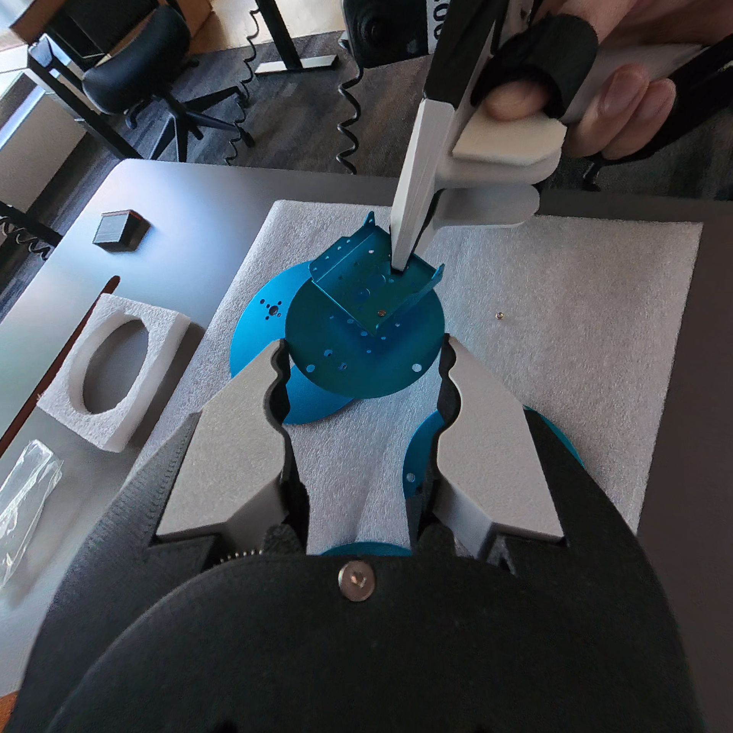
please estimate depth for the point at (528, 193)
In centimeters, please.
Looks like 15.0 cm.
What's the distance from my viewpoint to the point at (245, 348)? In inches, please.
8.7 in, roughly.
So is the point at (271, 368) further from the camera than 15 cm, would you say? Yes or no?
No
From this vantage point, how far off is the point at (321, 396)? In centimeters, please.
Depth: 18.7 cm.
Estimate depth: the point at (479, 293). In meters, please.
Somewhere near 0.177 m.
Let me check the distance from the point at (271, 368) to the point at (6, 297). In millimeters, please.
That's roughly 2942 mm.
